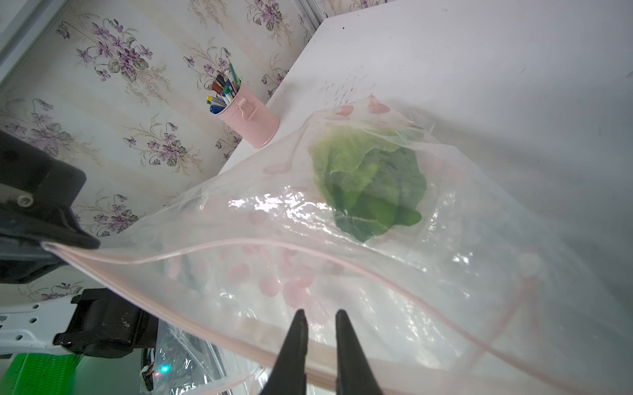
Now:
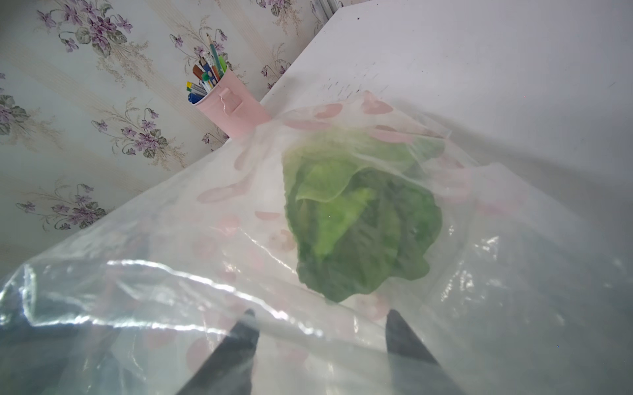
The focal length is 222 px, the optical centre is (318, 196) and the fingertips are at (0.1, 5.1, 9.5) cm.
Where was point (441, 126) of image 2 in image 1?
[427, 119]
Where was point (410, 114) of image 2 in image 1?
[402, 112]
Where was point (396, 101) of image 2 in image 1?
[390, 100]
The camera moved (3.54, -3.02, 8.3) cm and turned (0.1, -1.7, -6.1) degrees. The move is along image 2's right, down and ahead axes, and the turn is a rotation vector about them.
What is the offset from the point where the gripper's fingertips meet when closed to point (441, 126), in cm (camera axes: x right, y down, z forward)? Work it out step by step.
Match in image 1: (427, 119)
Lens distortion: small
With the camera's turn undone = (427, 119) rotated by (-0.1, 1.7, 6.1) degrees = (443, 131)
Parallax in y = 131 - 126 = 5 px, too small to triangulate
Estimated depth ≈ 22.9 cm
Right of the camera ≈ 12.7 cm
Down from the camera ≈ -6.7 cm
Offset = (right, down, depth) - fingertips = (12.7, -6.7, 22.9) - (0.1, 5.1, 9.5) = (12.6, -11.8, 13.4) cm
Would the fingertips close on that exact spot? no
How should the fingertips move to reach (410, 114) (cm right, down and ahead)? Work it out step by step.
Match in image 1: (402, 112)
Lens distortion: small
With the camera's turn undone = (402, 112) rotated by (-0.1, 1.7, 6.1) degrees = (418, 121)
Parallax in x = 418 - 410 = 8 px, too small to triangulate
Estimated depth ≈ 26.1 cm
Right of the camera ≈ 10.8 cm
Down from the camera ≈ -9.0 cm
Offset = (right, down, depth) - fingertips = (10.8, -9.0, 26.1) - (0.1, 5.1, 9.5) = (10.7, -14.1, 16.6) cm
Would the fingertips close on that exact spot? no
